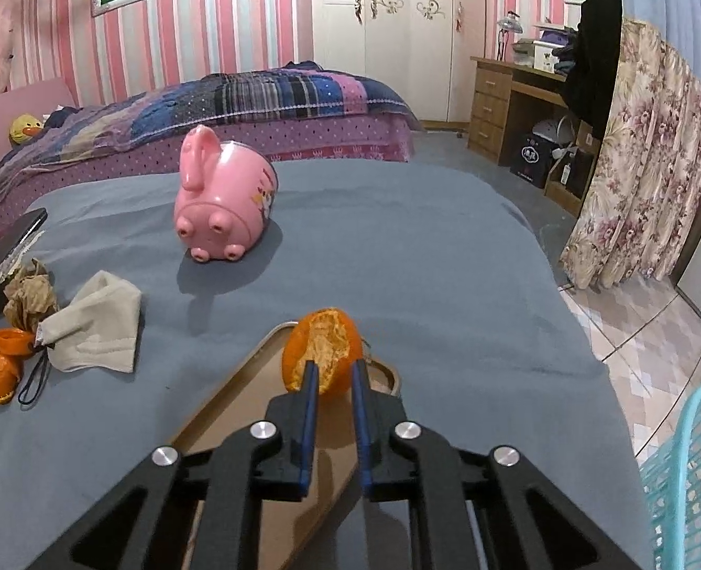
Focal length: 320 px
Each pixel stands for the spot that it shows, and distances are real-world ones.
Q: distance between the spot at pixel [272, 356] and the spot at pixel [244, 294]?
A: 5.8 cm
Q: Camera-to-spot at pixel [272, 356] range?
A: 16.5 cm
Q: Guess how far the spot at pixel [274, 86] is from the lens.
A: 96.4 cm
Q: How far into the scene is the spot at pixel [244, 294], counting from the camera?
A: 20.5 cm
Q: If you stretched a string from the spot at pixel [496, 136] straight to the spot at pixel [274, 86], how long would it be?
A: 161.5 cm
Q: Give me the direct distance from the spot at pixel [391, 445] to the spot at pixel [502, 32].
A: 297.8 cm
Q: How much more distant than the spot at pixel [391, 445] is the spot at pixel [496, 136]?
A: 182.3 cm
